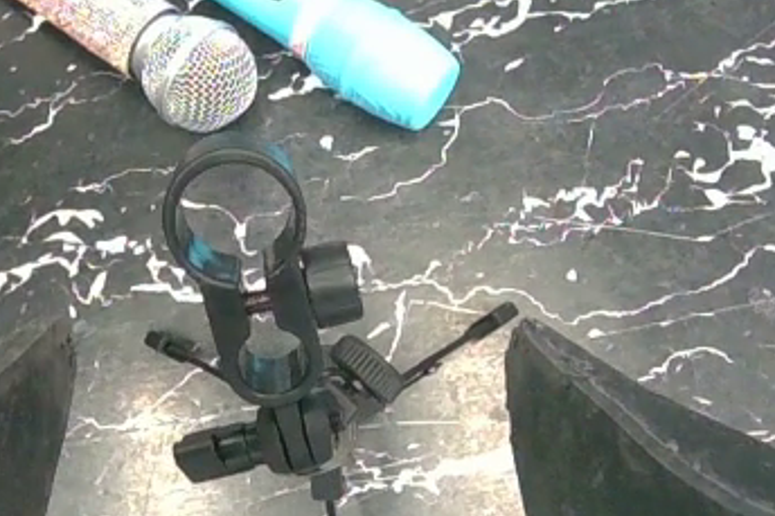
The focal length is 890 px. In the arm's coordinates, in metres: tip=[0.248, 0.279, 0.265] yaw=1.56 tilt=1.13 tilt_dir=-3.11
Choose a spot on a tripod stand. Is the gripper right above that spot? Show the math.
Tripod stand: pixel (316, 393)
Going straight down, the gripper lands at: (303, 364)
Gap right in the image ≈ 0.002 m
Gap up in the image ≈ -0.005 m
Image right, in the arm's axes = (cos(yaw), sin(yaw)) = (cos(1.56), sin(1.56)) = (0.011, 1.000)
Image up, in the arm's axes = (-sin(yaw), cos(yaw)) = (-1.000, 0.011)
Move = gap right * image right + gap up * image up = 0.002 * (0.011, 1.000) + (-0.005) * (-1.000, 0.011) = (0.005, 0.002) m
Goal = tip + move = (0.248, 0.279) + (0.005, 0.002) = (0.253, 0.281) m
Length of the move = sqrt(0.005^2 + 0.002^2) = 0.005 m
Lined up (within 0.02 m)? 0.005 < 0.02, so yes
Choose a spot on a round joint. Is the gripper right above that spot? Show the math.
Round joint: pixel (330, 271)
Going straight down, the gripper lands at: (303, 364)
Gap right in the image ≈ 0.006 m
Gap up in the image ≈ 0.018 m
Image right, in the arm's axes = (cos(yaw), sin(yaw)) = (cos(1.56), sin(1.56)) = (0.011, 1.000)
Image up, in the arm's axes = (-sin(yaw), cos(yaw)) = (-1.000, 0.011)
Move = gap right * image right + gap up * image up = 0.006 * (0.011, 1.000) + 0.018 * (-1.000, 0.011) = (-0.018, 0.006) m
Goal = tip + move = (0.248, 0.279) + (-0.018, 0.006) = (0.230, 0.285) m
Length of the move = sqrt((-0.018)^2 + 0.006^2) = 0.019 m
Lined up (within 0.02 m)? 0.019 < 0.02, so yes
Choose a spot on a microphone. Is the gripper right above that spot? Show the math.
Microphone: pixel (190, 61)
Going straight down, the gripper lands at: (303, 364)
Gap right in the image ≈ -0.061 m
Gap up in the image ≈ 0.144 m
Image right, in the arm's axes = (cos(yaw), sin(yaw)) = (cos(1.56), sin(1.56)) = (0.011, 1.000)
Image up, in the arm's axes = (-sin(yaw), cos(yaw)) = (-1.000, 0.011)
Move = gap right * image right + gap up * image up = -0.061 * (0.011, 1.000) + 0.144 * (-1.000, 0.011) = (-0.145, -0.059) m
Goal = tip + move = (0.248, 0.279) + (-0.145, -0.059) = (0.103, 0.220) m
Length of the move = sqrt((-0.145)^2 + (-0.059)^2) = 0.157 m
Lined up (within 0.02 m)? 0.157 >= 0.02, so no
